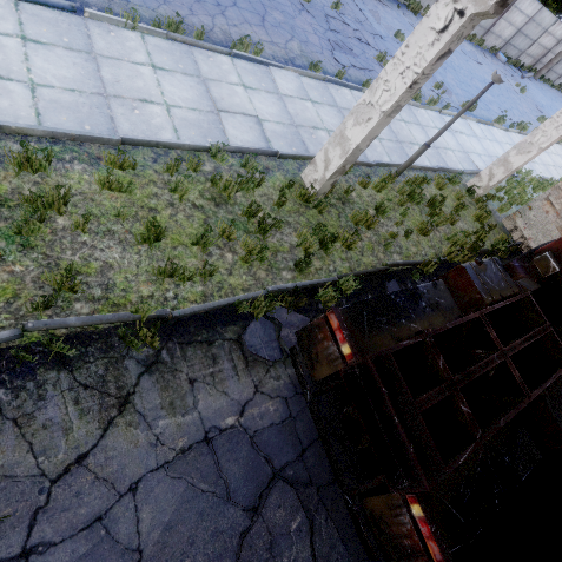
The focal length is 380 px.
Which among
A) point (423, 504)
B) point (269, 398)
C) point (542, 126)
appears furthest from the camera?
point (542, 126)

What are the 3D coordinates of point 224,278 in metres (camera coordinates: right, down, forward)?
(-0.84, -0.06, 5.80)

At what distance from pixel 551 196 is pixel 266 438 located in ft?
35.8

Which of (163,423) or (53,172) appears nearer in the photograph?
(163,423)

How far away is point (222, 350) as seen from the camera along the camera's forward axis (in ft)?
17.3

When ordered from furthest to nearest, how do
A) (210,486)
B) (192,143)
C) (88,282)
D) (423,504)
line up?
(192,143) → (88,282) → (210,486) → (423,504)

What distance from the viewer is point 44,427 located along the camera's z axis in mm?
4065

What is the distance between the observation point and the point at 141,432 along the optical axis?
14.5 feet

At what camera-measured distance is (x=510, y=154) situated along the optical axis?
10.5m

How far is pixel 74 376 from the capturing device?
4367mm

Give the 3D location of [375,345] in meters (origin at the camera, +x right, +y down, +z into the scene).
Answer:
(1.19, 0.79, 4.70)

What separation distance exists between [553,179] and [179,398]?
64.6 feet

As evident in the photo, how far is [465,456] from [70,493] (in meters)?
4.04

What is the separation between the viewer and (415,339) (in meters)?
4.70

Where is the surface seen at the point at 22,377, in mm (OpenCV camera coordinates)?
(-2600, 956, 4161)

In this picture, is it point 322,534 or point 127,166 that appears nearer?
point 322,534

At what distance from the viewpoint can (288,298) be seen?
19.3 feet

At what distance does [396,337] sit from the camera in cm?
487

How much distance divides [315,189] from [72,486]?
5546mm

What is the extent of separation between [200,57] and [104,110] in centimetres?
305

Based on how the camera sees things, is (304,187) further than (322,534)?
Yes

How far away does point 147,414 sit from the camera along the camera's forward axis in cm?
453

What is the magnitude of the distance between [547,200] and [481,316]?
760cm
